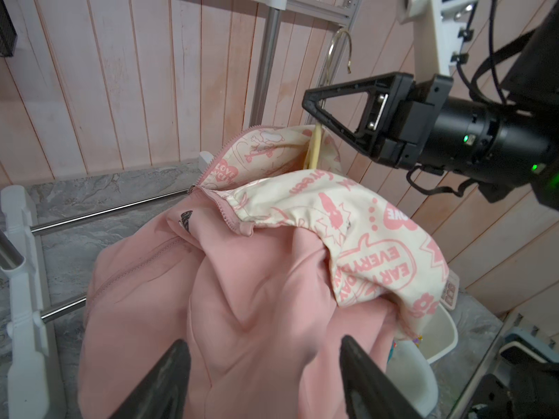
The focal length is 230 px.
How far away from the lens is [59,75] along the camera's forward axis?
40.7cm

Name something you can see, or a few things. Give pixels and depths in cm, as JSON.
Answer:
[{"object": "pink jacket", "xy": [243, 283], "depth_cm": 17.5}, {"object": "brass hook", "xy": [331, 51], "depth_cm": 74.0}]

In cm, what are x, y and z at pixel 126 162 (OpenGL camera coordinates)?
(-38.3, 10.8, -56.4)

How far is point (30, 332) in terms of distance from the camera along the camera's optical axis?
25.7cm

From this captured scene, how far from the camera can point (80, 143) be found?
48.3 cm

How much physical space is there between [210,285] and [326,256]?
92 mm

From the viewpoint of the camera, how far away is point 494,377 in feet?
1.36

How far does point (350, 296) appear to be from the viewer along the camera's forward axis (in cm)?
16.8

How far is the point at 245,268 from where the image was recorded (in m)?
0.18

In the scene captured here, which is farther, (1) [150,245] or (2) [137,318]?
(1) [150,245]

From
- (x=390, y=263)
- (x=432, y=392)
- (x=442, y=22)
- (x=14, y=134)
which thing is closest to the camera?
(x=390, y=263)

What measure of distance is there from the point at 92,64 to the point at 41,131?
0.16m

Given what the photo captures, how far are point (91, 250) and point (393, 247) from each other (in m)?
0.47

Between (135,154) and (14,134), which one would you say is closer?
(14,134)

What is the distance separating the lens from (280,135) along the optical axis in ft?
0.95

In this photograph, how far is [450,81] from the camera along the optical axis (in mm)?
175

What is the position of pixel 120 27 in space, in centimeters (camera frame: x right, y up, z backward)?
(-30.6, 32.9, -43.9)

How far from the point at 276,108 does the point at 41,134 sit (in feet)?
1.93
